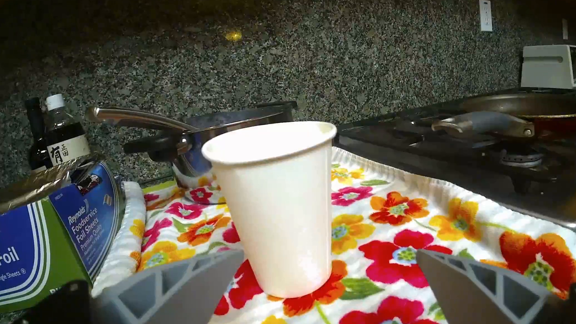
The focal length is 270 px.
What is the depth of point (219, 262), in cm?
9.5
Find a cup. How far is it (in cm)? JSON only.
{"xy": [278, 211], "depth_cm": 14.9}
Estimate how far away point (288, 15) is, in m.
0.58
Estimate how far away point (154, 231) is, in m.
0.29
